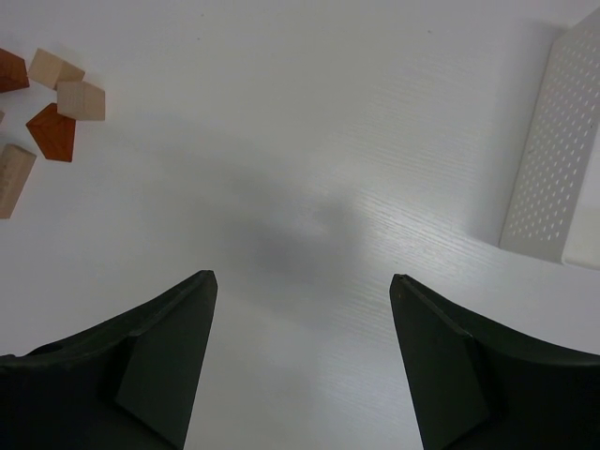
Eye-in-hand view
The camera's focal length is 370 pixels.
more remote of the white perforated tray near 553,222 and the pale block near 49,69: the pale block
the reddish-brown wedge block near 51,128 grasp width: 4 centimeters
